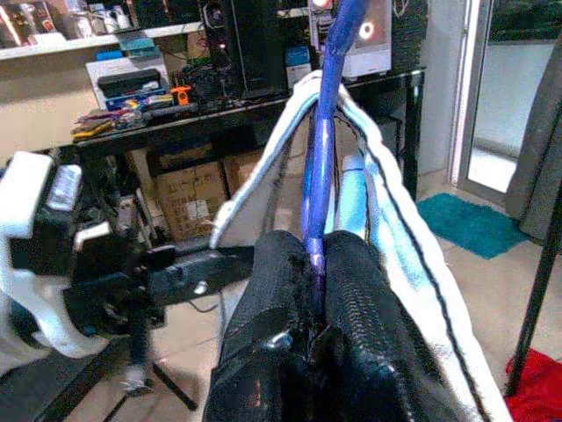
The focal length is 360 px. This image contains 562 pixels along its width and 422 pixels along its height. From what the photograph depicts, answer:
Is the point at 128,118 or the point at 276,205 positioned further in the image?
the point at 128,118

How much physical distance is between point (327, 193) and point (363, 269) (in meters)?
0.027

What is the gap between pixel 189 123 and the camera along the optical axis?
1079 mm

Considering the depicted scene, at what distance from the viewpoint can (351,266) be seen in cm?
7.7

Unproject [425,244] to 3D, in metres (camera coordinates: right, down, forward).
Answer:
(0.039, 0.010, 0.095)

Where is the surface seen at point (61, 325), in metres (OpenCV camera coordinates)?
(-0.104, 0.056, 0.166)

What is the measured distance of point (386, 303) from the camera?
0.066 metres

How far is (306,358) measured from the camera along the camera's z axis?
2.41 inches

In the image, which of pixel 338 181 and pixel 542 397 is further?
pixel 542 397

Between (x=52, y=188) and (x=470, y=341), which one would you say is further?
(x=52, y=188)

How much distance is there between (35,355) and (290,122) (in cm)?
17.5

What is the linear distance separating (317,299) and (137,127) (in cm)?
111.6

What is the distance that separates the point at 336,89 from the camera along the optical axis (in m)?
0.096

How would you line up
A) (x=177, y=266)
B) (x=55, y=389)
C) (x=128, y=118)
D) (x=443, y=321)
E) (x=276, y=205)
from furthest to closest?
(x=128, y=118) > (x=55, y=389) > (x=177, y=266) > (x=276, y=205) > (x=443, y=321)

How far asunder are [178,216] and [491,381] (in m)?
1.405

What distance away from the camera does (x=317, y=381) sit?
61mm

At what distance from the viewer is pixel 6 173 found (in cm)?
13.7

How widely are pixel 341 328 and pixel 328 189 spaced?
43mm

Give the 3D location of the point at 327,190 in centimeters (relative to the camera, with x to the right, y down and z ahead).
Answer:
(1.3, -0.5, 9.6)

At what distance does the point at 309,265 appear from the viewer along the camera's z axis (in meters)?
0.082

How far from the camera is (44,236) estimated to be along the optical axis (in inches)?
5.58

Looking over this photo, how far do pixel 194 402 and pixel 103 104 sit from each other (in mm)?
1054

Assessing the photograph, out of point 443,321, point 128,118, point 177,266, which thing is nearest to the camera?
point 443,321
